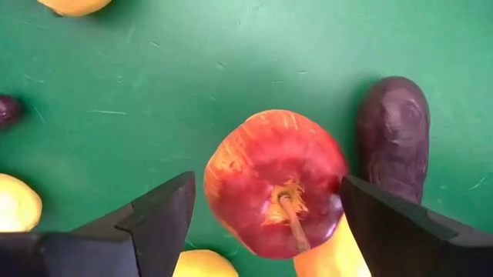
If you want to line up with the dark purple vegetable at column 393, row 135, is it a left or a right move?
Right.

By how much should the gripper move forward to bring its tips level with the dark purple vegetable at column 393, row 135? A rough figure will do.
4 centimetres.

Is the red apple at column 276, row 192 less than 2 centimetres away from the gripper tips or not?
Yes.

